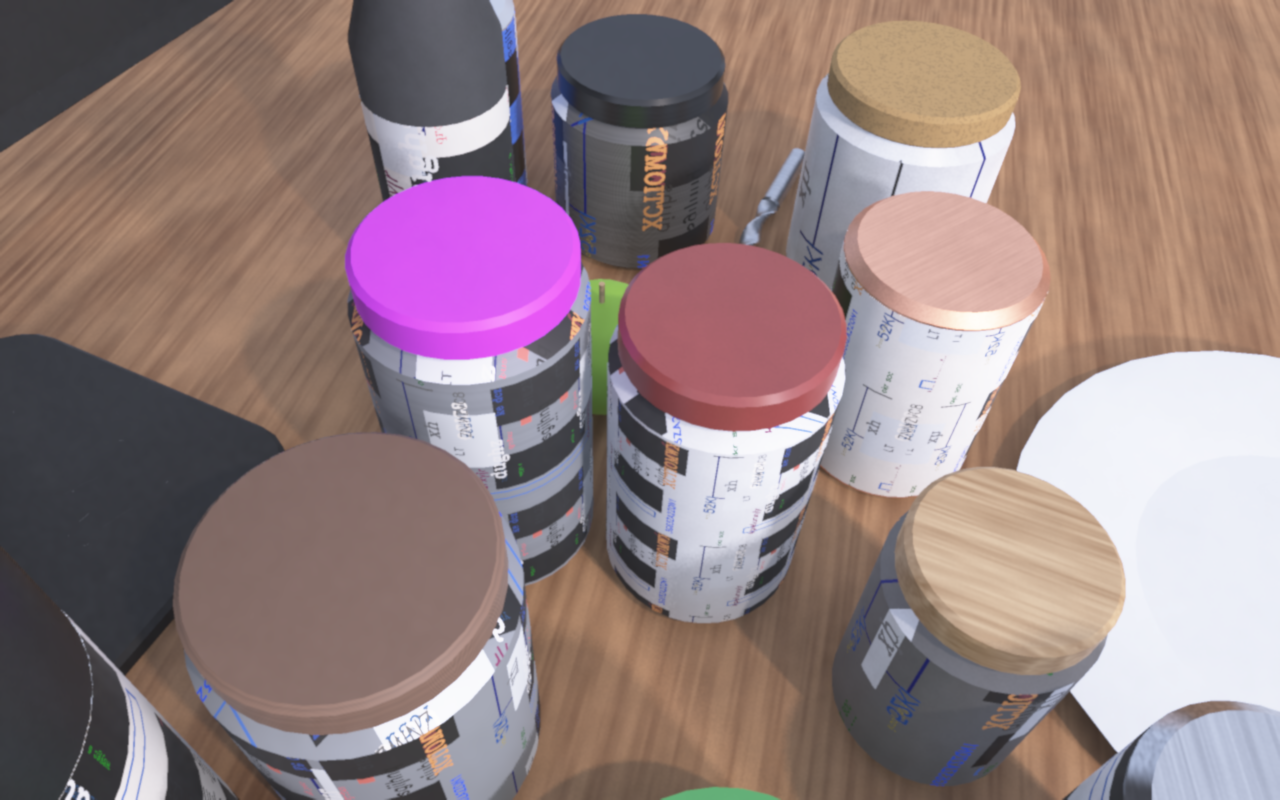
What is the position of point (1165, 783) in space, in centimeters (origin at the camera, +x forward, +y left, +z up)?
(20.7, -11.6, -8.5)

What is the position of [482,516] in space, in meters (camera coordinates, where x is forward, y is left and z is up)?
(0.248, 0.042, -0.031)

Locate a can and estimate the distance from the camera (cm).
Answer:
(926, 334), 32.3 cm

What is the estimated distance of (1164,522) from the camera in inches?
15.47

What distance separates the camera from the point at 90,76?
1.098 ft

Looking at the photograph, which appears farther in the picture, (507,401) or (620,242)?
(620,242)

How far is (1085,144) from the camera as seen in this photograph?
573 millimetres

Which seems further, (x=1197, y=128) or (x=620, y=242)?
(x=1197, y=128)

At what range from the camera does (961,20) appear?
2.183 ft

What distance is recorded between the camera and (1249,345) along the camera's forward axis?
0.467m

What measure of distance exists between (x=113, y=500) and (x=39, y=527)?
0.090 ft

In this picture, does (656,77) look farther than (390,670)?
Yes

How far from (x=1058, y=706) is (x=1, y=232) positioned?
547mm

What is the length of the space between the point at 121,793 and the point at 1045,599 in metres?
0.227

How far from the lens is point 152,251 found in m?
0.486

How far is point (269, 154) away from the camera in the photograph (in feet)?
1.775

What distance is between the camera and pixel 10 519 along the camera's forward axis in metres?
0.370

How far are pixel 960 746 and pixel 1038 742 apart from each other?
0.064 metres
